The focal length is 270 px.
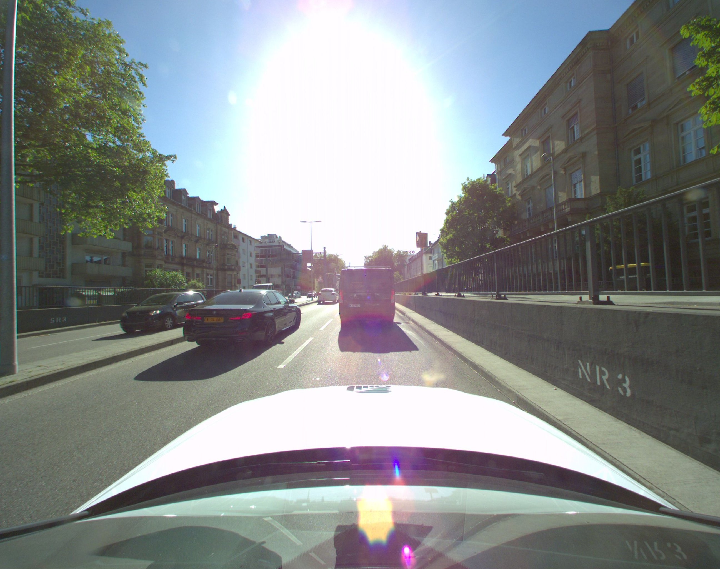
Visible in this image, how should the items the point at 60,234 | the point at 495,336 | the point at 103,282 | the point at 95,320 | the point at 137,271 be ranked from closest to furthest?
the point at 495,336, the point at 95,320, the point at 60,234, the point at 103,282, the point at 137,271

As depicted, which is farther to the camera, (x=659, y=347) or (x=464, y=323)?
(x=464, y=323)

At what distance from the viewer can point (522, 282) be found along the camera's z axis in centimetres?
478

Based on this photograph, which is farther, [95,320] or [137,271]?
[137,271]

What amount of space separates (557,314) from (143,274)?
40.2m

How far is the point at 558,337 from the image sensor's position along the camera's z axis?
3.44 metres

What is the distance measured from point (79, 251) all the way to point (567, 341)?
123ft

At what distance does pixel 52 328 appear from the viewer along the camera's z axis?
12147 millimetres

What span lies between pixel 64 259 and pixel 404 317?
1246 inches

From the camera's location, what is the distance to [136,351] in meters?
5.99

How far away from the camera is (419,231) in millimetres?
12416

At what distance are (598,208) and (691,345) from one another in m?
20.5

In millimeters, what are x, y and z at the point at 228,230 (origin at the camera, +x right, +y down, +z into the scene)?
(-27145, -10196, 53436)

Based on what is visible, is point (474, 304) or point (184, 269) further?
point (184, 269)

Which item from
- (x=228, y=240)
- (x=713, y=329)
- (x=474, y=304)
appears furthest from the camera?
(x=228, y=240)

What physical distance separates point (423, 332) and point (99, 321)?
16.9 meters

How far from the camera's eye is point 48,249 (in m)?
23.2

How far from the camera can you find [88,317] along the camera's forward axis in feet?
45.0

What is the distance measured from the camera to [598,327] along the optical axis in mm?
2826

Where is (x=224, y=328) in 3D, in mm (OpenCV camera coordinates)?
(-2901, 927, 5566)

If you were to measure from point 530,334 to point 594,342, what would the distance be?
117 centimetres

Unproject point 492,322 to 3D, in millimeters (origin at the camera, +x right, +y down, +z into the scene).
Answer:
(2473, 762, 5249)

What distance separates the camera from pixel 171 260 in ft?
125
